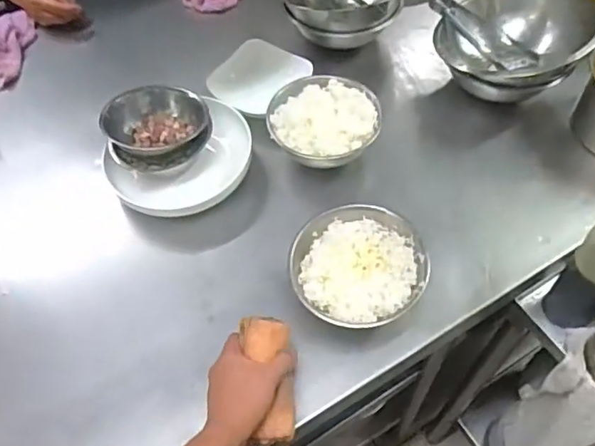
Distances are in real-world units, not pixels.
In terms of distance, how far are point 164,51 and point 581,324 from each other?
0.862 metres

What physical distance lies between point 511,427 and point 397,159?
0.528m

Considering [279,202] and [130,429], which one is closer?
[130,429]

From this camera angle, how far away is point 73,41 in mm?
1104

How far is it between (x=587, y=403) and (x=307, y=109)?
1.833 feet

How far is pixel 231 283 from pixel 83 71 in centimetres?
56.4

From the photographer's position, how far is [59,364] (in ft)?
2.400

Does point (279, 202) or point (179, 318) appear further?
point (279, 202)

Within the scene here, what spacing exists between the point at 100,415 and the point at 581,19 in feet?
2.913

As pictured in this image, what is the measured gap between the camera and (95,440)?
668mm

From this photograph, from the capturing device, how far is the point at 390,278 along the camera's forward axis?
0.727 m

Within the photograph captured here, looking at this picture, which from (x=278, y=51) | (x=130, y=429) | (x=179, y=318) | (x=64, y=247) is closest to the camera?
(x=130, y=429)

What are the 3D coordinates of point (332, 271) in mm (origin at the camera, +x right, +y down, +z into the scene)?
(45, 62, 729)

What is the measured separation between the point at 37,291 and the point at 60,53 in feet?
1.707

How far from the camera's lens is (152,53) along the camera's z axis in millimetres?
1093

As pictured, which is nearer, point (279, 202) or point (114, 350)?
point (114, 350)

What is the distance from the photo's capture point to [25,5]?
3.542 feet

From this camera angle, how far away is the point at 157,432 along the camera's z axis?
0.672 metres

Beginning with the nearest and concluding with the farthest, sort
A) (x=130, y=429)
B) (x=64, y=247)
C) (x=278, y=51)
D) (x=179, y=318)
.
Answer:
1. (x=130, y=429)
2. (x=179, y=318)
3. (x=64, y=247)
4. (x=278, y=51)

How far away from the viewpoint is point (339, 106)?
2.832ft

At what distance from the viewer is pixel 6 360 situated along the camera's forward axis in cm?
73.9

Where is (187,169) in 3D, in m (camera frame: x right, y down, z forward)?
(-0.164, -0.079, 0.842)

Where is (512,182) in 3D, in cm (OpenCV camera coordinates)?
(33.1, -6.3, 87.1)
